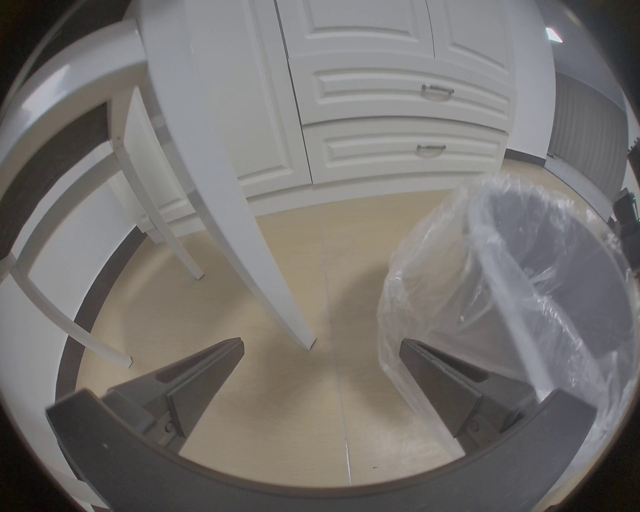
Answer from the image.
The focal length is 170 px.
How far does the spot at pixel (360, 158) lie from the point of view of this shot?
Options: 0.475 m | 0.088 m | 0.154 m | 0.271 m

0.475 m

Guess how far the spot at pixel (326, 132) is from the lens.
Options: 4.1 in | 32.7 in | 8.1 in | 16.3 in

16.3 in

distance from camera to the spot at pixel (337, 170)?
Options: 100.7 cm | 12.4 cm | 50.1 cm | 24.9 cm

50.1 cm

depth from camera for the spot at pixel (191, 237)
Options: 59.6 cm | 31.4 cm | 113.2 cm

59.6 cm

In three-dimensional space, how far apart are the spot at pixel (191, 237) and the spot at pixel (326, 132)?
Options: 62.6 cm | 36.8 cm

62.6 cm

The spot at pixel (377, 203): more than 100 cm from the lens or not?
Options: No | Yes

No

